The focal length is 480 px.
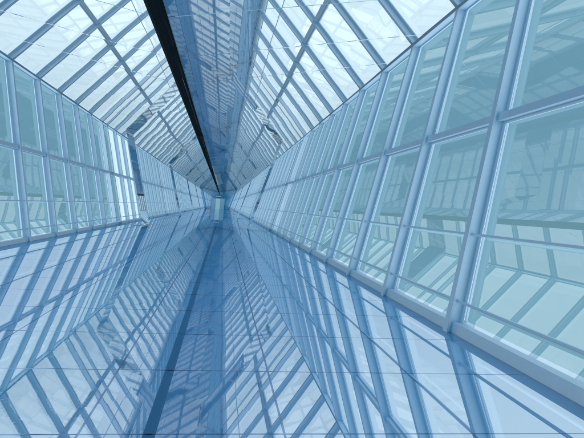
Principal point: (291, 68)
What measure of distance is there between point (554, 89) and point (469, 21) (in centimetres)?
962

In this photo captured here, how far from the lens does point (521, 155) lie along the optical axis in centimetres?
3743

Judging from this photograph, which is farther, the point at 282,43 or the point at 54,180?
the point at 54,180

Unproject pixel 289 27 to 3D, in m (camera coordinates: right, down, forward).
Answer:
(-0.04, -0.67, 7.82)

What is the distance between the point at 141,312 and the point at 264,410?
265 centimetres

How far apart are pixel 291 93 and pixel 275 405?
33.7ft

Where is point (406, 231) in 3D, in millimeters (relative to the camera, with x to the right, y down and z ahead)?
(1662, 2362, 6985)

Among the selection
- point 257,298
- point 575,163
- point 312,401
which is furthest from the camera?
point 575,163

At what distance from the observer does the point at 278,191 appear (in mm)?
22978

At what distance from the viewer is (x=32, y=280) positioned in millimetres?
6390

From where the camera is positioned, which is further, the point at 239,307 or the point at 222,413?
the point at 239,307

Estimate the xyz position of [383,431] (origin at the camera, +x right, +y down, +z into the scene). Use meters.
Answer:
(0.48, 1.91, 2.54)

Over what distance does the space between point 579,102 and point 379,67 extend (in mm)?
7272

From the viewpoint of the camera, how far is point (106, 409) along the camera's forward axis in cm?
263

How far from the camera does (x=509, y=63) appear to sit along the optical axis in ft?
18.7

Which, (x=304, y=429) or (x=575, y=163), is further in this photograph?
(x=575, y=163)

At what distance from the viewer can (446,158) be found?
1256 inches

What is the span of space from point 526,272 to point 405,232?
33.8 m

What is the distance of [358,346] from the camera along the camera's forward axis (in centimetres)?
411

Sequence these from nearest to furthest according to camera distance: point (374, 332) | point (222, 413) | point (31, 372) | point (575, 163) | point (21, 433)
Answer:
point (21, 433) → point (222, 413) → point (31, 372) → point (374, 332) → point (575, 163)

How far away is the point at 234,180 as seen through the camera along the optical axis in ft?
197

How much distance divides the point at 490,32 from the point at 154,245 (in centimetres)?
3677

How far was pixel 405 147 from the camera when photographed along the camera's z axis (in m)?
8.23
